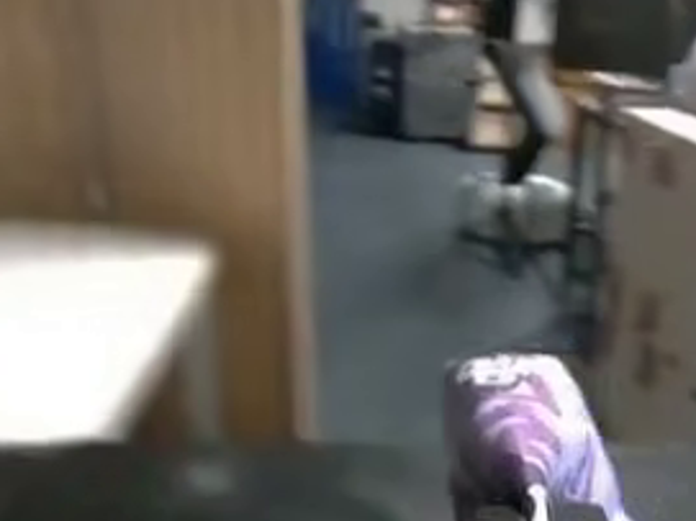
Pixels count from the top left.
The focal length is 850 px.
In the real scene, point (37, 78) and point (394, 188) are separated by 3.67 m, point to point.
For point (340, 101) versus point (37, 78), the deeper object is point (340, 101).
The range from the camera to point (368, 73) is 6.80 m.
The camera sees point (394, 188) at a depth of 4.97 m.
